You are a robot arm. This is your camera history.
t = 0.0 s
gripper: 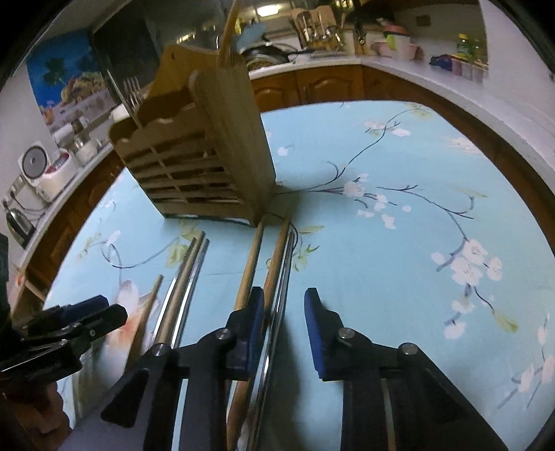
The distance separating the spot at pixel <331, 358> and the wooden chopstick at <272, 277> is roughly 8.7 centimeters.
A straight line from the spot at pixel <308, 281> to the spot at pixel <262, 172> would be 10.5 centimeters long.
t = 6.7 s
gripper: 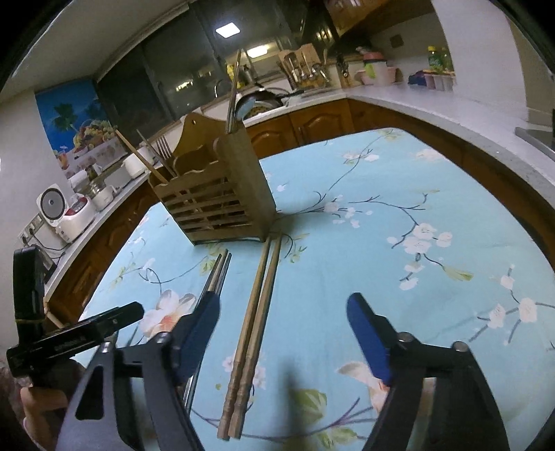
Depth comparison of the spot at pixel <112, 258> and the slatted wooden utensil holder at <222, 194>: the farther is the spot at pixel <112, 258>.
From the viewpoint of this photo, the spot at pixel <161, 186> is 25.9 centimeters away.
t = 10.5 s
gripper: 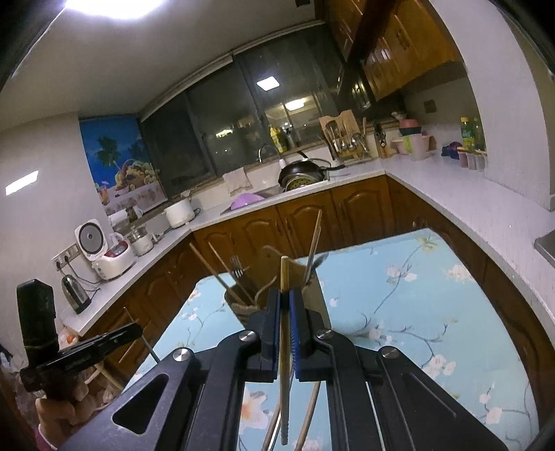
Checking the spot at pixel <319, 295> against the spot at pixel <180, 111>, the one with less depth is the spot at pixel <319, 295>.
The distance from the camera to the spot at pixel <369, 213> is 124.4 centimeters.
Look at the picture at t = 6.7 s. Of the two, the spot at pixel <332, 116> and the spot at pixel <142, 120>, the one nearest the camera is the spot at pixel <332, 116>.
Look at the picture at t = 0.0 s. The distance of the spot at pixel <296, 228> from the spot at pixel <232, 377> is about 13.0 centimeters.
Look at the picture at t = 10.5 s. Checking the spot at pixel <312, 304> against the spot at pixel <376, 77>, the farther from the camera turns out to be the spot at pixel <376, 77>.
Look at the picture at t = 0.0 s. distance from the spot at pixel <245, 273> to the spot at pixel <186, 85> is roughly 18.5 centimeters
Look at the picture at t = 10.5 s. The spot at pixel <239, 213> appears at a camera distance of 139.5 centimeters.
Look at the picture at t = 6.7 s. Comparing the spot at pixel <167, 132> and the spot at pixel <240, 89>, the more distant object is the spot at pixel <167, 132>.
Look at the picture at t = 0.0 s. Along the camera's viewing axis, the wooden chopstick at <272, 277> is 15.1 centimeters out.
